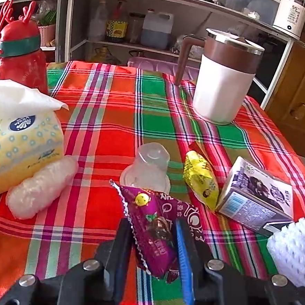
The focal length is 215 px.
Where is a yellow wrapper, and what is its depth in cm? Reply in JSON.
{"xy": [200, 178], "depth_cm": 17.7}
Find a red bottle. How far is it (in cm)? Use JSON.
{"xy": [19, 57], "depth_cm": 20.2}
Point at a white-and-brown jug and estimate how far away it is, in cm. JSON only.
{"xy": [224, 82], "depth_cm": 26.6}
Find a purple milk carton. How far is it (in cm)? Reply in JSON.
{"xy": [257, 197], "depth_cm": 16.9}
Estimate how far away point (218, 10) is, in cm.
70.3
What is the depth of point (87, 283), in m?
0.07
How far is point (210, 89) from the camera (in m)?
0.28
